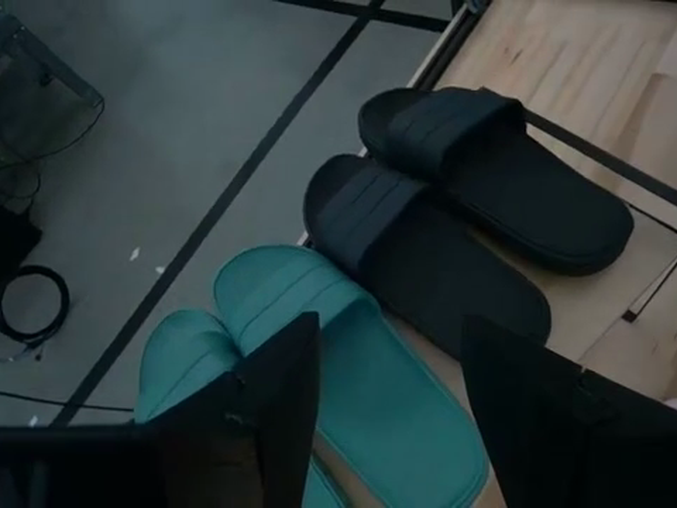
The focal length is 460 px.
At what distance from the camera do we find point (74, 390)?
1.678 metres

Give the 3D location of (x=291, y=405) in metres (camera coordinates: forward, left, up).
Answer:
(0.075, 0.008, -0.025)

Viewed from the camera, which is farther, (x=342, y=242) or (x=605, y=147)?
(x=605, y=147)

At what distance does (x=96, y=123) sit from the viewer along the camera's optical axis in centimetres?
236.2

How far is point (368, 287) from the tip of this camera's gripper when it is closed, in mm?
254

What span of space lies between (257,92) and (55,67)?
1032 mm

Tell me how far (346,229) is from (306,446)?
0.977 feet

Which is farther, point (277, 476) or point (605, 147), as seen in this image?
point (605, 147)

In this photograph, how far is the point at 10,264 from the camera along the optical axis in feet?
6.591

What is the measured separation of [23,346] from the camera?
1853mm

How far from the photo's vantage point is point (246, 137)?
6.431 feet

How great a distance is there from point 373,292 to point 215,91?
206.6cm

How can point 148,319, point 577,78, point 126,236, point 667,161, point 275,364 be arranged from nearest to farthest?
point 275,364
point 667,161
point 577,78
point 148,319
point 126,236

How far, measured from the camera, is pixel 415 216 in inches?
14.74

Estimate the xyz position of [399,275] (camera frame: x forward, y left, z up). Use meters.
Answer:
(0.359, -0.048, -0.017)

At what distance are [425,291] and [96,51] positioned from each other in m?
3.002

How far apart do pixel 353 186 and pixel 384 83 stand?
1586 millimetres

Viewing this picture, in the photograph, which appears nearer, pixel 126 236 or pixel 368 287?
pixel 368 287

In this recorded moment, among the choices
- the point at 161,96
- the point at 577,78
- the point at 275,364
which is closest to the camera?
the point at 275,364

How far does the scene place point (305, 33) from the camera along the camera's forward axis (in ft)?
7.003

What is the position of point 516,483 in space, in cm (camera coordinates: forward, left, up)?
(7.8, -3.1, -4.0)

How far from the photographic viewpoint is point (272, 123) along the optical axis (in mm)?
1945

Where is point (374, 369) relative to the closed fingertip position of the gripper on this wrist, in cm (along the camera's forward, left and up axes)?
(22.7, -1.4, -6.5)

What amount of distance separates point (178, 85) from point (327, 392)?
2.297 metres

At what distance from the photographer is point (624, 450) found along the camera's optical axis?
51mm

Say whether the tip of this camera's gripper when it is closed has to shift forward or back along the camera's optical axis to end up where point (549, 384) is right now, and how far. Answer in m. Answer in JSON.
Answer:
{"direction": "back", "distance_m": 0.040}

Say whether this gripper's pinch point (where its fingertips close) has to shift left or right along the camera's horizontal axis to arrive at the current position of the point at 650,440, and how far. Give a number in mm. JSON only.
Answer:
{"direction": "right", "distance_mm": 21}
